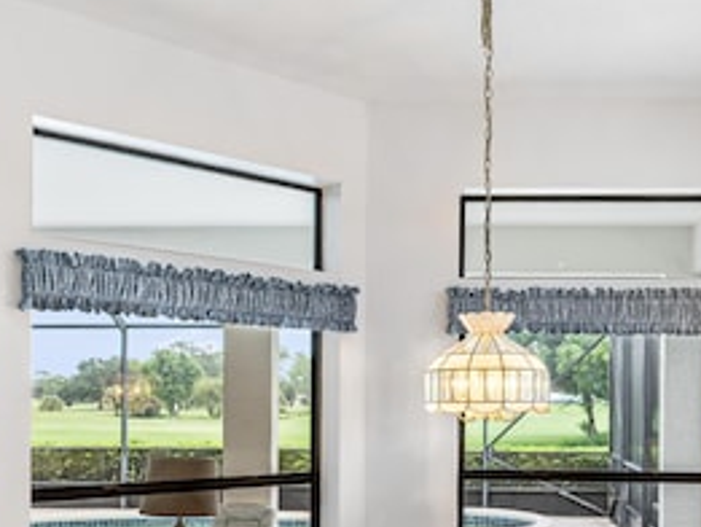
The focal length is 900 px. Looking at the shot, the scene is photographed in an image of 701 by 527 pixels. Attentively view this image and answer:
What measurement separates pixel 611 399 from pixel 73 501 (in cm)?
223

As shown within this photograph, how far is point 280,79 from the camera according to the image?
3.84 metres

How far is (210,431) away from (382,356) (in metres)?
0.79

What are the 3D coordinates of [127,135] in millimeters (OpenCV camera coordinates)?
(-786, -444, 3474)

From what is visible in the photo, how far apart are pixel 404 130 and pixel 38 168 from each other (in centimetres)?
149

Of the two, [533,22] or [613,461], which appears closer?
[533,22]

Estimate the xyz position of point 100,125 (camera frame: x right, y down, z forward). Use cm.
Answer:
(-86, -47, 341)

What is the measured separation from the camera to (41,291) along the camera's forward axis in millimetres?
3148

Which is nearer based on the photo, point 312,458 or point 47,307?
point 47,307

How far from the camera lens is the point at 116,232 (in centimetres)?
353

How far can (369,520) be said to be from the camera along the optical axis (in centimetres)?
383

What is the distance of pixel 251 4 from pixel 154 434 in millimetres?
1598

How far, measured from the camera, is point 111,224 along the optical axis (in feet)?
11.5

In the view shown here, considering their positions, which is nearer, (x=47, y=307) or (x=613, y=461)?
(x=47, y=307)

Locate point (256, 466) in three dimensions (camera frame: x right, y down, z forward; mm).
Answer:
(-379, 842, 3721)

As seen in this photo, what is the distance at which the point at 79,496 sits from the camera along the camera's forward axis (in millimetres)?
3311

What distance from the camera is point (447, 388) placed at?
8.09ft

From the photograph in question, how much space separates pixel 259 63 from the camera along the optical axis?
372cm

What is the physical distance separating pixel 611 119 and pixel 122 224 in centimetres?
206

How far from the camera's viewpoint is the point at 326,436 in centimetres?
382

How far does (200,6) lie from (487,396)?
171cm
